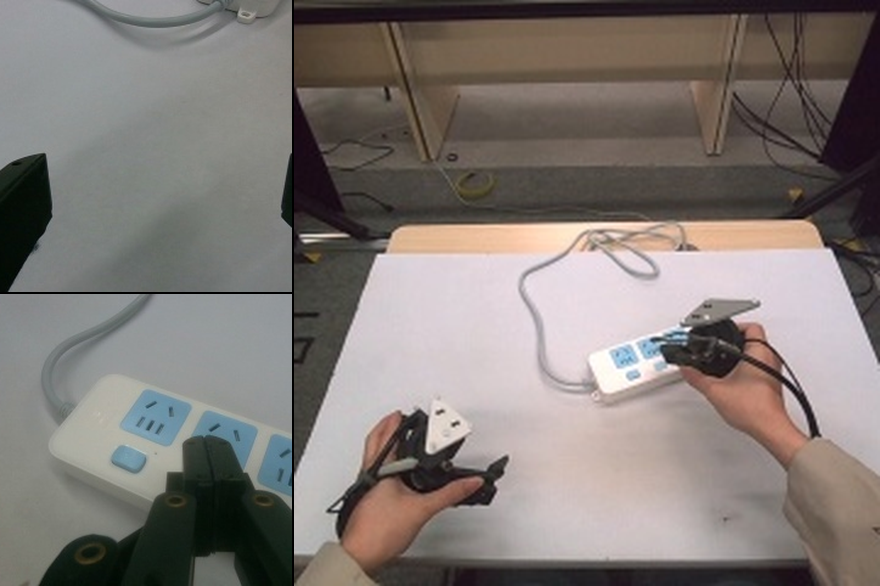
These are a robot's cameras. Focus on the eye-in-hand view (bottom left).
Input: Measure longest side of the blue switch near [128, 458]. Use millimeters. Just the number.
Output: 19
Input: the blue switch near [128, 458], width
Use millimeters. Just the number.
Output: 12
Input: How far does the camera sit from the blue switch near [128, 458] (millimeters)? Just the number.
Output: 144
